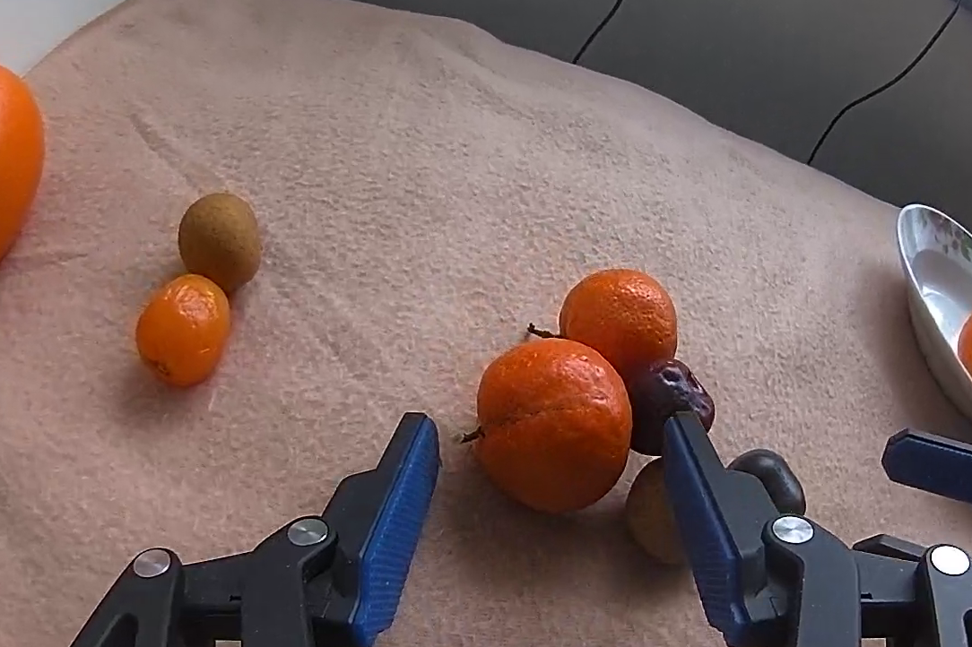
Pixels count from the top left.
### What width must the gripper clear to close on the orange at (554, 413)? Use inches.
From the image, the width of the orange at (554, 413) is estimated at 1.3 inches.

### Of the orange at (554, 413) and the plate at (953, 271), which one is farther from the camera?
For the plate at (953, 271) versus the orange at (554, 413), the deeper object is the plate.

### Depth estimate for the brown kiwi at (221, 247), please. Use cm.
The camera is separated from the brown kiwi at (221, 247) by 12.4 centimeters.

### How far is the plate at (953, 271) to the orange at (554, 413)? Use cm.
In the real scene, the plate at (953, 271) and the orange at (554, 413) are separated by 31.3 centimeters, point to point.

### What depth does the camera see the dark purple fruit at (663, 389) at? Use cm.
The depth of the dark purple fruit at (663, 389) is 12.9 centimeters.

